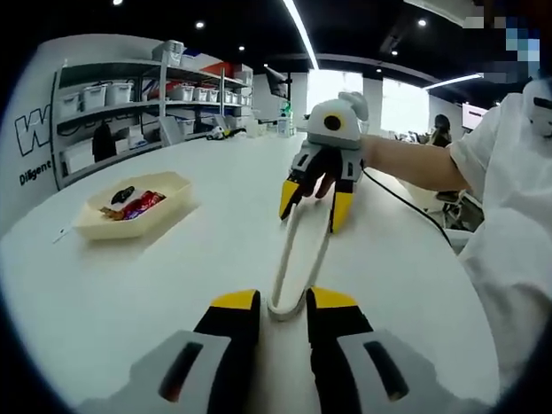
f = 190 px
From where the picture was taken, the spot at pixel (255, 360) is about 8.2 cm away.
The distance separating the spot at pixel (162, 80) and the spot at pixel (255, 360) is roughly 264.6 cm.
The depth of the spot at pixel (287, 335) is 9.8 cm.
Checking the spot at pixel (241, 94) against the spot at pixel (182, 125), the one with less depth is the spot at pixel (182, 125).
